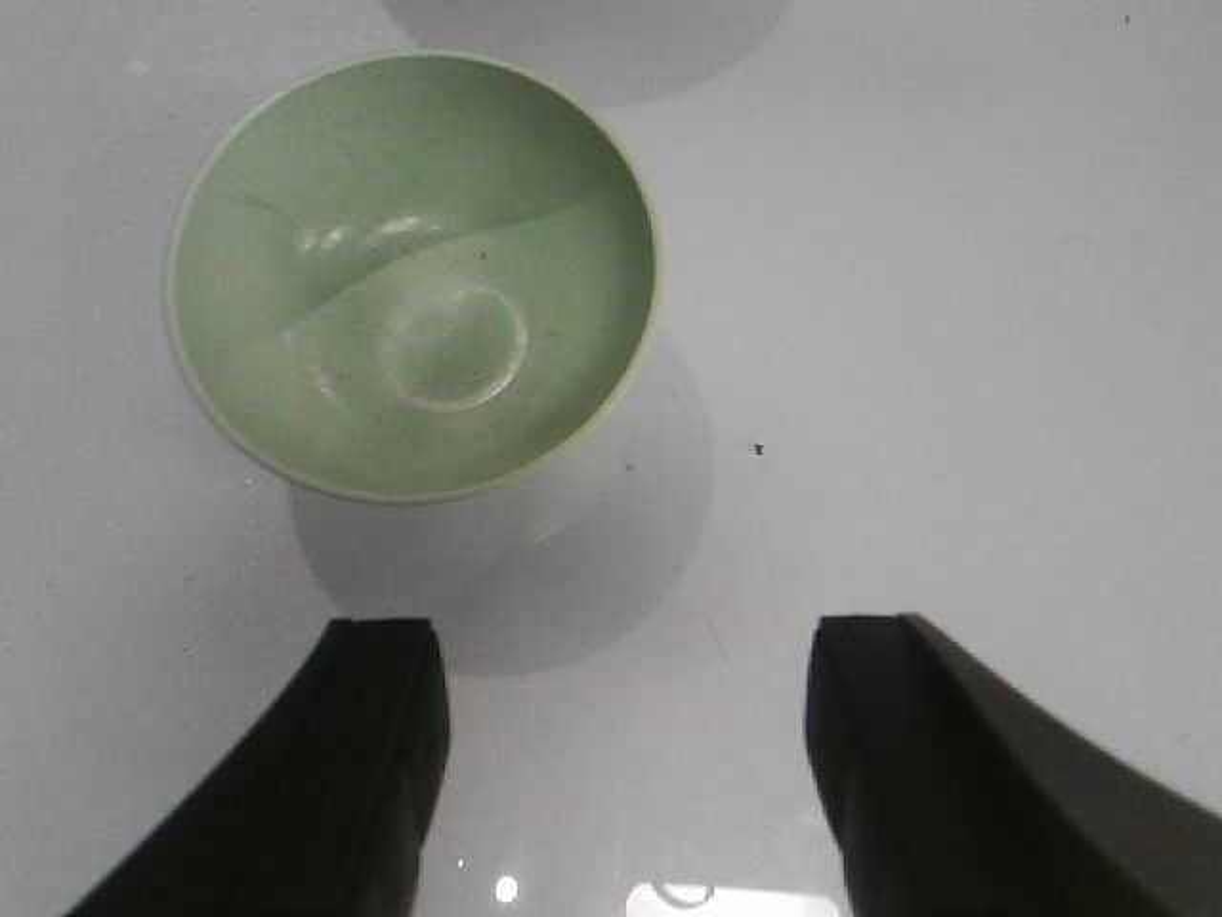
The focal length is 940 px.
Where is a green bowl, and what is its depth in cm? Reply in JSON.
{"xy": [413, 262], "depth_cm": 32.9}
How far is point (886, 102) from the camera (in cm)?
35.6
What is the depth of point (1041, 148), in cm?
35.3
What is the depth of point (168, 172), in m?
0.331
